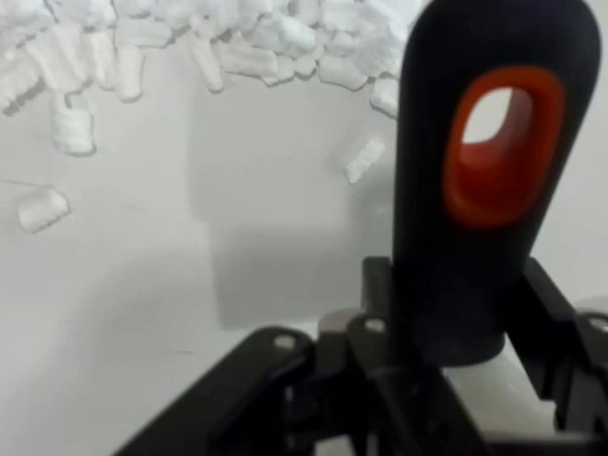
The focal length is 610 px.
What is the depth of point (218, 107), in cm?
34.6
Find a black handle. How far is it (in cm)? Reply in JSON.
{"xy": [504, 34], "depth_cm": 10.0}
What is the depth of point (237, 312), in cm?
38.8
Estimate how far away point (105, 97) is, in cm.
33.4
